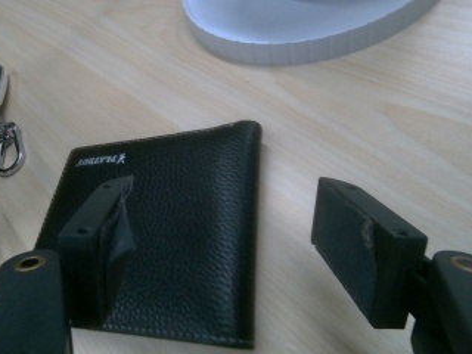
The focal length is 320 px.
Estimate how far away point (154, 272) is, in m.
0.131
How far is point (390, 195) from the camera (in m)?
0.133
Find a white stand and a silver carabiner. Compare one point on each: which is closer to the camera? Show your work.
White stand: pixel (261, 33), depth ≈ 18.6 cm
Silver carabiner: pixel (8, 132), depth ≈ 23.3 cm
Comparison: 18.6 < 23.3
Closer to the camera: white stand
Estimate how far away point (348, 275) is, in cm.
8.2
